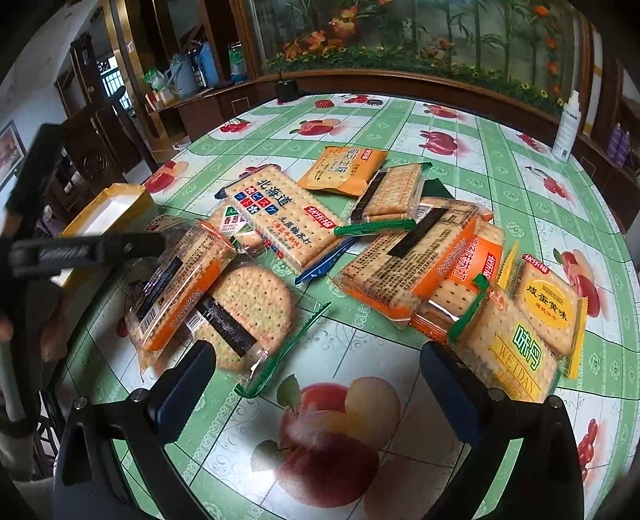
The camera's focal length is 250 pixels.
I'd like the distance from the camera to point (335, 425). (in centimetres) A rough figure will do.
12 centimetres
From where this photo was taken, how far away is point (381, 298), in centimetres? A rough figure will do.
13 centimetres
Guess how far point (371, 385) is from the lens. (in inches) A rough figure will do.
5 inches
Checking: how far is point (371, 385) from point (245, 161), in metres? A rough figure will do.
0.32 metres
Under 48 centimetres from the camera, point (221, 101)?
no
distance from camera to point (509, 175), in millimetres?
245 millimetres
